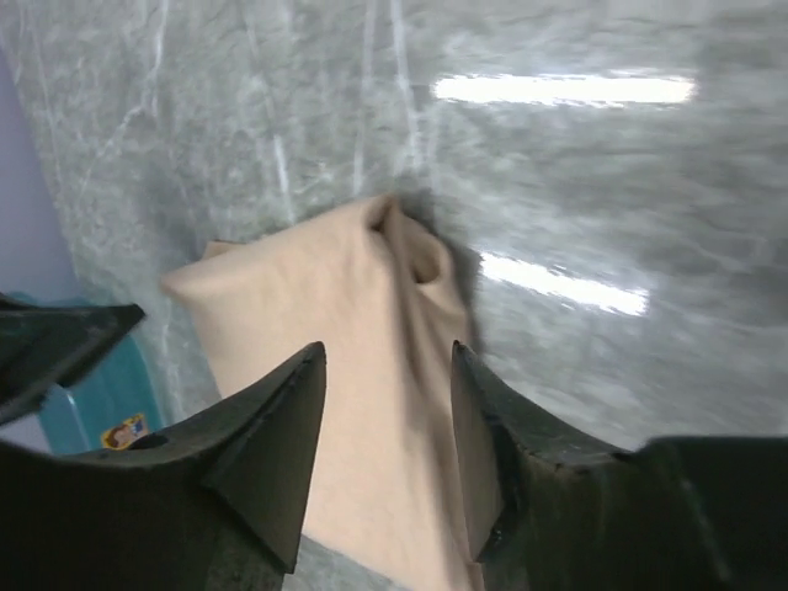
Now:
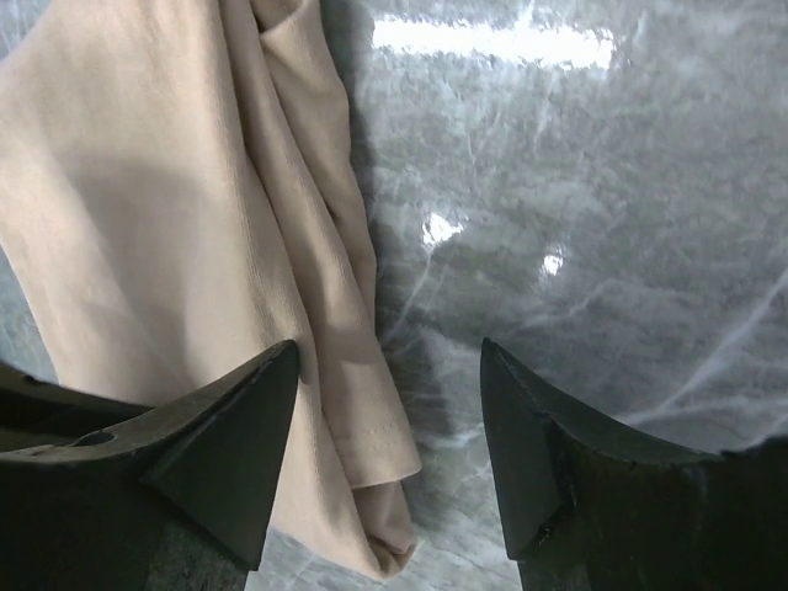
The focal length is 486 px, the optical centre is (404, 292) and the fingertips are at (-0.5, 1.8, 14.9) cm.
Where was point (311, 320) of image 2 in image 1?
[440, 458]
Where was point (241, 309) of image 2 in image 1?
[399, 443]
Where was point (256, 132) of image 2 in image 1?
[413, 341]
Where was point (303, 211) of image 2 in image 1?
[440, 386]
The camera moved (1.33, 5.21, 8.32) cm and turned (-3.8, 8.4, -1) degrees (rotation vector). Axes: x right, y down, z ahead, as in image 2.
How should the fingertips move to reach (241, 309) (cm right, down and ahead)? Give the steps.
Match in image 1: (399, 443)
Lens distortion: small
Corrected for the turn = (399, 443) rotated by (3.8, -8.4, 1) degrees = (325, 409)
Disparity in y = 409 − 309 = 100 px
Pixels from centre = 409 − 292 = 117 px
Depth = (focal length × move down − pixels from centre × move ahead) ÷ disparity = (486 × 5.21 − 117 × 8.32) ÷ 100 = (2532.06 − 973.44) ÷ 100 = 1558.62 ÷ 100 = 15.6 cm
Right of the camera = (x − centre x) × depth ÷ focal length = (241 − 404) × 15.6 ÷ 486 = -5.2 cm
Down from the camera = (y − centre y) × depth ÷ focal length = (309 − 292) × 15.6 ÷ 486 = 0.5 cm
From the fingertips = (right, down, depth) − fingertips = (-5.2, 0.5, 15.6) − (-0.5, 1.8, 14.9) = (-4.7, -1.3, 0.7) cm
Would closing now pinch that exact spot? maybe
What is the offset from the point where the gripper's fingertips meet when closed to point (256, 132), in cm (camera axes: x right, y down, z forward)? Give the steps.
Match in image 1: (413, 341)
Lens distortion: small
Corrected for the turn = (413, 341) rotated by (3.8, -8.4, 1) degrees = (341, 308)
Disparity in y = 308 − 132 = 176 px
Pixels from centre = 308 − 292 = 16 px
Depth = (focal length × move down − pixels from centre × move ahead) ÷ disparity = (486 × 5.21 − 16 × 8.32) ÷ 176 = (2532.06 − 133.12) ÷ 176 = 2398.94 ÷ 176 = 13.6 cm
Right of the camera = (x − centre x) × depth ÷ focal length = (256 − 404) × 13.6 ÷ 486 = -4.1 cm
Down from the camera = (y − centre y) × depth ÷ focal length = (132 − 292) × 13.6 ÷ 486 = -4.5 cm
From the fingertips = (right, down, depth) − fingertips = (-4.1, -4.5, 13.6) − (-0.5, 1.8, 14.9) = (-3.6, -6.3, -1.3) cm
Would closing now pinch that exact spot? no
